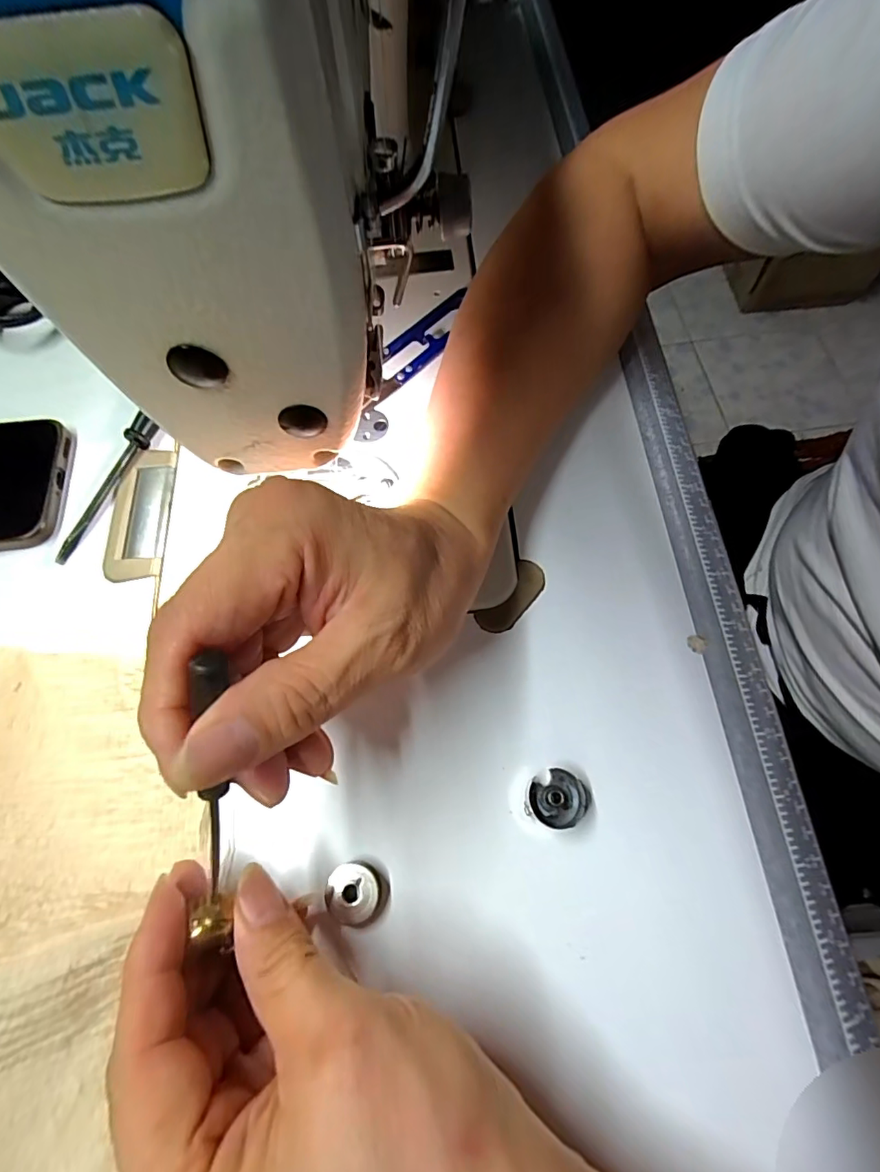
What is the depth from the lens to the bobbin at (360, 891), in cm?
19.7
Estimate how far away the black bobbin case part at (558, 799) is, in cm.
20.8
